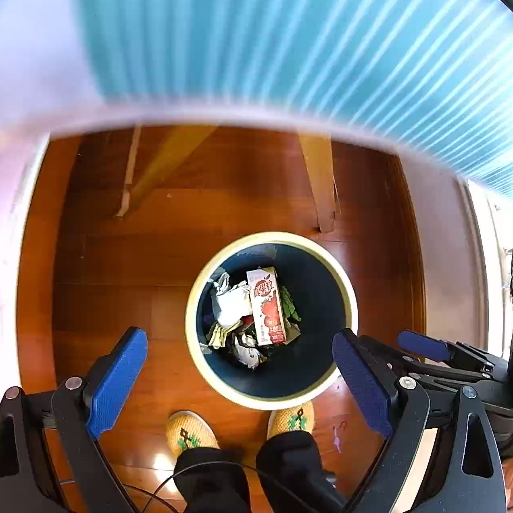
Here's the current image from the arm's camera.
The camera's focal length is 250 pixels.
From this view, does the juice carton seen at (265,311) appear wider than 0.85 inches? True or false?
True.
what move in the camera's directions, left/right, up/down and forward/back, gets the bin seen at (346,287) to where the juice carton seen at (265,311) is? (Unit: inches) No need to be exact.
Left: 4 inches, down: 2 inches and forward: 4 inches.
